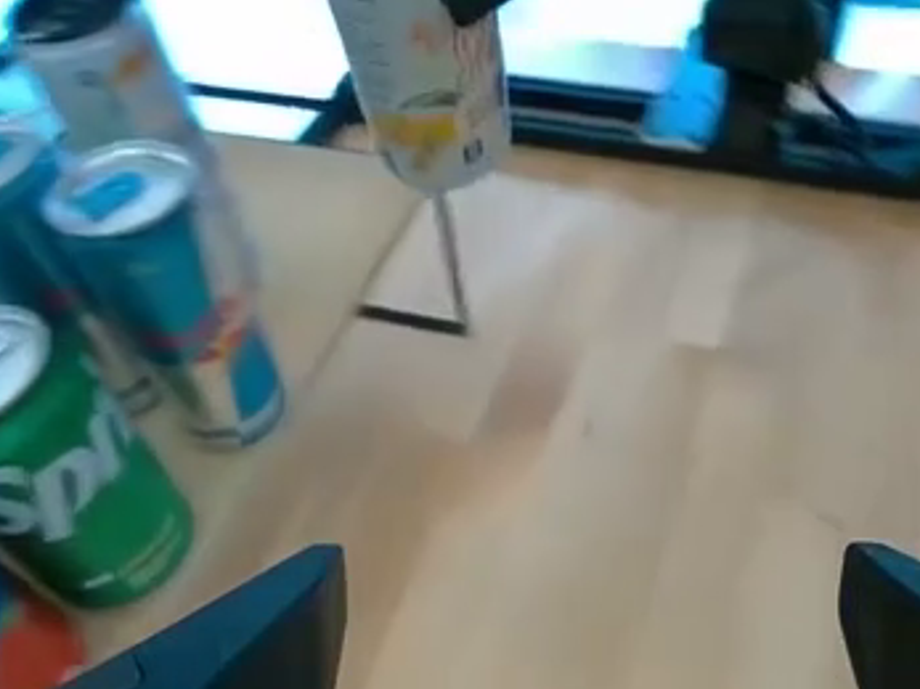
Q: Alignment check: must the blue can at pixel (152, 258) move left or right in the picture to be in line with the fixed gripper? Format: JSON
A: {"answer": "right"}
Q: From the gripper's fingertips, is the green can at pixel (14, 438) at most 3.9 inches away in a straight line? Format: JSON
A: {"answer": false}
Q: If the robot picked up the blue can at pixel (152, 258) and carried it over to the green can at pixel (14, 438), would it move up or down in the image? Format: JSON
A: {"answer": "down"}
